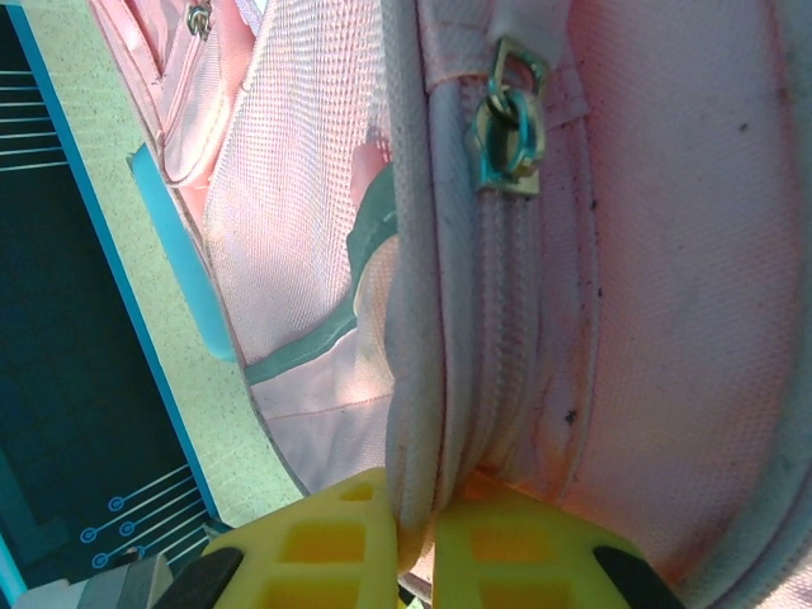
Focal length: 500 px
At full length, the metal slider measures close to 20 millimeters.
